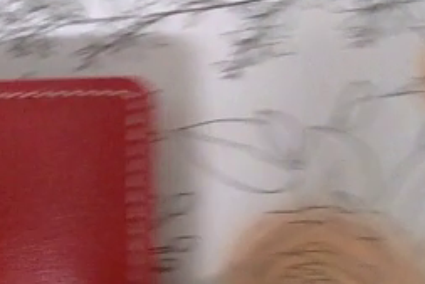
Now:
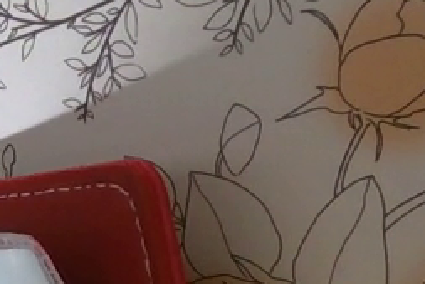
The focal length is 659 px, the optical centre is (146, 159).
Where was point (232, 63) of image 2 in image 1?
[357, 53]
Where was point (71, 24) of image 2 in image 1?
[232, 8]
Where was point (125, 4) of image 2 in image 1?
[282, 1]
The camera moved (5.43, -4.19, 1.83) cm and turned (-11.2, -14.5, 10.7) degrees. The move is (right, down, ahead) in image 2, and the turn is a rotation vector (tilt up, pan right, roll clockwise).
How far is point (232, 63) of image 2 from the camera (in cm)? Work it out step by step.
In image 1: (357, 53)
Lens distortion: small
With the camera's turn undone = (357, 53) rotated by (11.2, 14.5, -10.7) degrees = (540, -172)
Parallax in x = 540 - 232 = 308 px
Pixels from centre = 540 - 146 = 394 px
Depth = (focal length × move right - pixels from centre × move ahead) / parallax = (659 × 5.43 - 394 × 1.83) / 308 = (3578.37 - 721.02) / 308 = 2857.35 / 308 = 9.3 cm
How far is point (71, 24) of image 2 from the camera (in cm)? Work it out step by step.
In image 1: (232, 8)
Lens distortion: small
With the camera's turn undone = (232, 8) rotated by (11.2, 14.5, -10.7) degrees = (376, -184)
Parallax in x = 376 - 71 = 305 px
Pixels from centre = 376 - 146 = 230 px
Depth = (focal length × move right - pixels from centre × move ahead) / parallax = (659 × 5.43 - 230 × 1.83) / 305 = (3578.37 - 420.9) / 305 = 3157.47 / 305 = 10.4 cm
